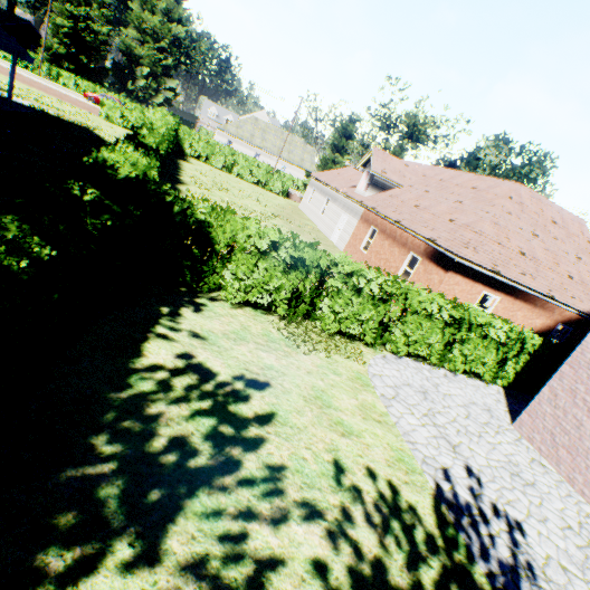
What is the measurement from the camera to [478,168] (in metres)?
32.9

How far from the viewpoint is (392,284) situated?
408 inches

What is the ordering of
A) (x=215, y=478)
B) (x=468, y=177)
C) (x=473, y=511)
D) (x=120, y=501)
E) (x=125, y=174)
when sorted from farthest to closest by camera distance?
(x=468, y=177), (x=125, y=174), (x=473, y=511), (x=215, y=478), (x=120, y=501)

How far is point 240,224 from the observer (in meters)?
8.93

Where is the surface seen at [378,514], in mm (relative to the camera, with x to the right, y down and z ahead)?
(1254, 3321, 5380)

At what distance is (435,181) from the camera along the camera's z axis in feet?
77.6

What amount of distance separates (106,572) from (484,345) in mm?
12060

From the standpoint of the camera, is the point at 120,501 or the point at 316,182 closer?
the point at 120,501

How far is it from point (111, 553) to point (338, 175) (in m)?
32.7

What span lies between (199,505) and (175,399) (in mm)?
1817

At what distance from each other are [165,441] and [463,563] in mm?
4685

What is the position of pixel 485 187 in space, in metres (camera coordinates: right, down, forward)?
(10.64, -6.02, 20.31)

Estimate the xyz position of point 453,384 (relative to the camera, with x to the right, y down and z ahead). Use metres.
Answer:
(5.03, 2.87, 11.45)

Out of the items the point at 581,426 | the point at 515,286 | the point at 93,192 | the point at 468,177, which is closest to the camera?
the point at 93,192

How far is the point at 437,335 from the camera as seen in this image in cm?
1137

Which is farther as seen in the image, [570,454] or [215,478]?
[570,454]

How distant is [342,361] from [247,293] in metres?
3.15

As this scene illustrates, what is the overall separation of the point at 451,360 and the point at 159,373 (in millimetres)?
9728

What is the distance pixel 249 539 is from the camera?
165 inches

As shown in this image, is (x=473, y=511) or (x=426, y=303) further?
(x=426, y=303)

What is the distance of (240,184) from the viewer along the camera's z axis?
34137 millimetres

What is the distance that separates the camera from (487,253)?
50.2 ft

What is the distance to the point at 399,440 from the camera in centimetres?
737
